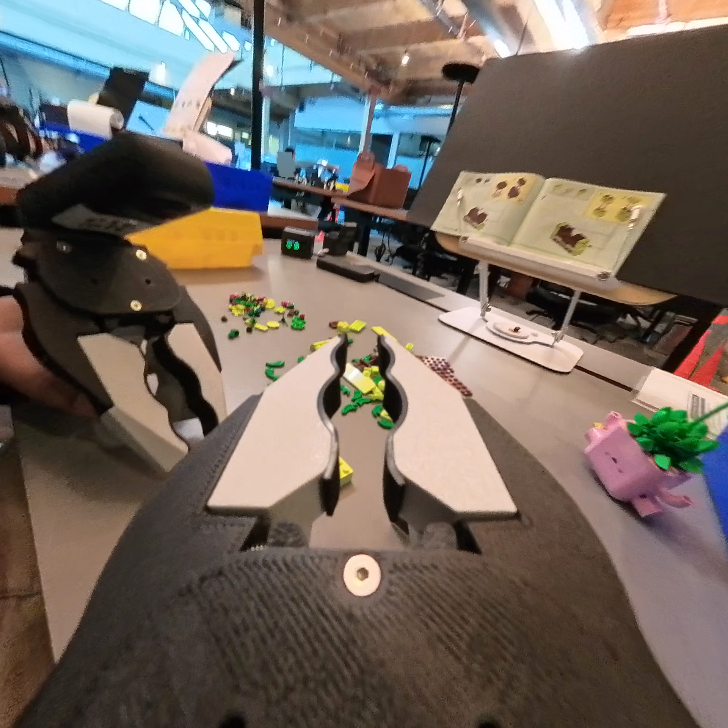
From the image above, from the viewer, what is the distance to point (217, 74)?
1.11 m

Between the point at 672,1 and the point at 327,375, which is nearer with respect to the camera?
the point at 327,375

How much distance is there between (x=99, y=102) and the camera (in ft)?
6.24

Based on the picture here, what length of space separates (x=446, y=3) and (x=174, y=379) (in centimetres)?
633.7

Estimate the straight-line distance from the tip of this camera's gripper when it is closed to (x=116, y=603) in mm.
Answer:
123

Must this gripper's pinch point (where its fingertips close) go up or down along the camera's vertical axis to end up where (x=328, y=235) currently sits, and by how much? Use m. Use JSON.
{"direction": "up", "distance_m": 0.344}

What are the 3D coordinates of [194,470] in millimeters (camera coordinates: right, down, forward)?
(-40, 25, 71)

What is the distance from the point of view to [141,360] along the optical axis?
0.18 m

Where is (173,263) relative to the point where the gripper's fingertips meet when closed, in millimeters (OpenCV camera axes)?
(-319, -154, 360)

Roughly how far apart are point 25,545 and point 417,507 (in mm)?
211

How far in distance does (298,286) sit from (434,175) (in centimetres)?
31.0

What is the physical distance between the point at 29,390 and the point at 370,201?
252.1cm

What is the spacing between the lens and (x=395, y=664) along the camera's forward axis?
0.04 meters

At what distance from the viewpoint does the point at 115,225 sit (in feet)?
0.57

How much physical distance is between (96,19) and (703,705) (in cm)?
800.2

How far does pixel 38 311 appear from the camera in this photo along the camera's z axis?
0.489 feet

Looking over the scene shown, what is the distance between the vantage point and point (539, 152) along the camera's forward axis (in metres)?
0.44

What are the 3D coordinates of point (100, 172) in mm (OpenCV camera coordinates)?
(-121, -88, 140)

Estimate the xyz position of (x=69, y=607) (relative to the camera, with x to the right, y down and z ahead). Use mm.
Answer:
(-126, 105, 131)

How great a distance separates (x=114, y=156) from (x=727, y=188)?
544 millimetres

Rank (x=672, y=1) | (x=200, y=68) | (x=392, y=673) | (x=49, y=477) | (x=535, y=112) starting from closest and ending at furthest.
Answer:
1. (x=392, y=673)
2. (x=49, y=477)
3. (x=535, y=112)
4. (x=200, y=68)
5. (x=672, y=1)

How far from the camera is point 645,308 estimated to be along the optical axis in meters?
3.78

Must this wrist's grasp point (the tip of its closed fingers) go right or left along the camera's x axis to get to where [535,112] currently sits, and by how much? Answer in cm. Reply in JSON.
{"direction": "right", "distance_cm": 25.4}

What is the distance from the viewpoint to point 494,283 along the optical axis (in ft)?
6.87

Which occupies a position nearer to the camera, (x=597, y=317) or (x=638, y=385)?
(x=638, y=385)

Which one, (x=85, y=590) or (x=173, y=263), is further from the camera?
(x=173, y=263)

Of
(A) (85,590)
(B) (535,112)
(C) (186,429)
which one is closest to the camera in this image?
(A) (85,590)
